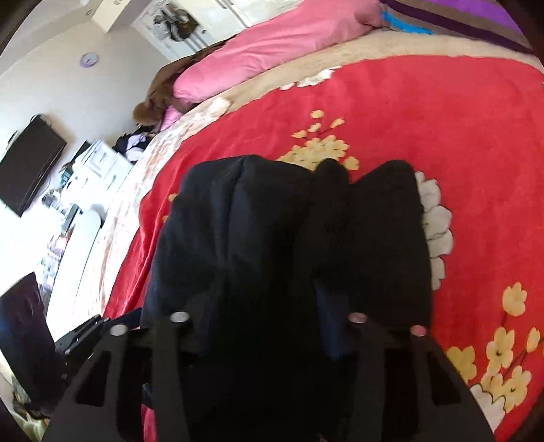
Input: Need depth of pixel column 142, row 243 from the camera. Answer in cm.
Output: Close to 32.6 cm.
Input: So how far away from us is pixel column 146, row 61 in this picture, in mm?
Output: Close to 1916 mm.
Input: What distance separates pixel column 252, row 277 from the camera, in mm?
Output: Roughly 114 mm from the viewpoint.
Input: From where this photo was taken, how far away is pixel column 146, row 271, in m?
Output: I'd say 0.277 m.
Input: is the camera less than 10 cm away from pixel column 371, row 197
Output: nope
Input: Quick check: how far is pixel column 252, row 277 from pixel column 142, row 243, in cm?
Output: About 30.5 cm apart.
